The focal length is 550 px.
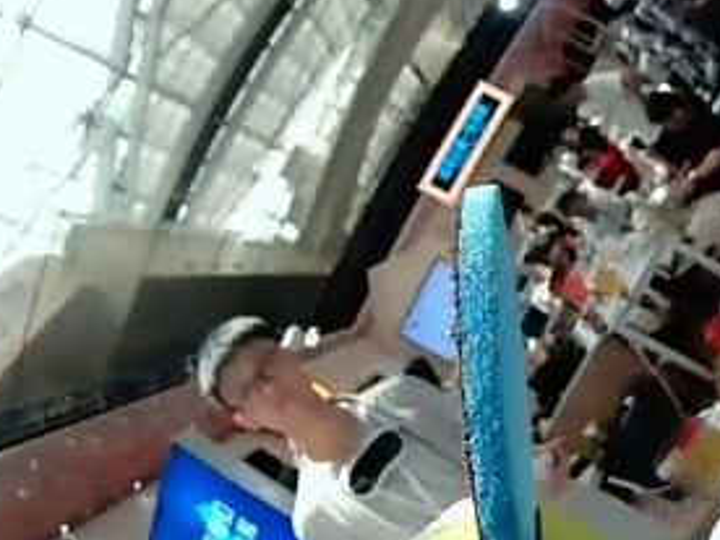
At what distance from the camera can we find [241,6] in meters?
5.12

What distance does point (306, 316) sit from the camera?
7.61m

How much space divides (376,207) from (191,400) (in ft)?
11.96

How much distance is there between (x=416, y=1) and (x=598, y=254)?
4441 mm

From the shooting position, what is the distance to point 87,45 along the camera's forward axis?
155.74 inches

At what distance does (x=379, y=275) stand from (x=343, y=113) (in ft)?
7.05

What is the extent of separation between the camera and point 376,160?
7.18 m

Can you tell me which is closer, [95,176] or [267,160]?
[95,176]

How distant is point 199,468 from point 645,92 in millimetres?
3170

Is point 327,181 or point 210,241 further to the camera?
point 327,181

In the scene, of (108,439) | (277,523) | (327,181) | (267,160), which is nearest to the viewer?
(277,523)

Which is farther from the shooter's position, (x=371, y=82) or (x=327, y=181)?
(x=327, y=181)

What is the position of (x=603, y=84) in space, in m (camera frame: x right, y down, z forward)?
(1.520, -1.247, 3.194)

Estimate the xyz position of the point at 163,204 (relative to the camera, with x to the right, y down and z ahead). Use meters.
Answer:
(-2.049, -0.667, 5.373)

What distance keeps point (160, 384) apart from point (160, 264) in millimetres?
1223

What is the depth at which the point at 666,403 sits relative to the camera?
7.188ft

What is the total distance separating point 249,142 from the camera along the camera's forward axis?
599.9cm

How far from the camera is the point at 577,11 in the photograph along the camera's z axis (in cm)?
548.0

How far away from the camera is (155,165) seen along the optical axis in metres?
5.12

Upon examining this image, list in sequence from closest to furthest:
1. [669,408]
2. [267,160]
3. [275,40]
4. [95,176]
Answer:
[669,408], [95,176], [275,40], [267,160]

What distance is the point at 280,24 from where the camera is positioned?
18.274ft

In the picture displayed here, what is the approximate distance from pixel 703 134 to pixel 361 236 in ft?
16.83

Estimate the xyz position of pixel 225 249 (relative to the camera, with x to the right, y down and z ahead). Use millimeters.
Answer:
(-1567, -249, 6237)
